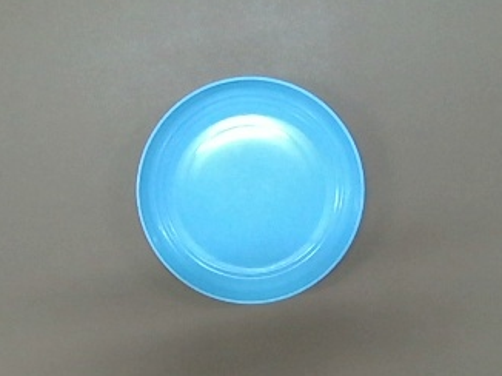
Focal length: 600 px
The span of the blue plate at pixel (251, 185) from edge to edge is 19.6 cm.
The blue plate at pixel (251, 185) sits 53.6 cm from the camera.
